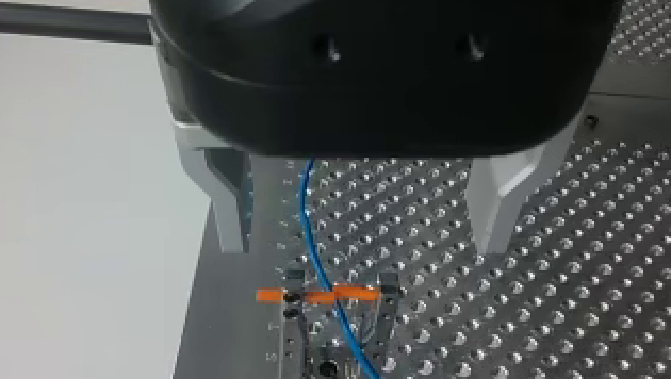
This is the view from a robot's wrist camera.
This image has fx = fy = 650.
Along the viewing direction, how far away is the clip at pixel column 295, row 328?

about 0.179m

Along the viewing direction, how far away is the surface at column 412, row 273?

about 0.394m

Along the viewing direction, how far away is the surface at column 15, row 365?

about 0.343m

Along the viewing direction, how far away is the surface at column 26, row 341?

about 0.354m

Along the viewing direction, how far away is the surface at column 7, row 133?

about 0.499m

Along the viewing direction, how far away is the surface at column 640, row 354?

about 0.369m

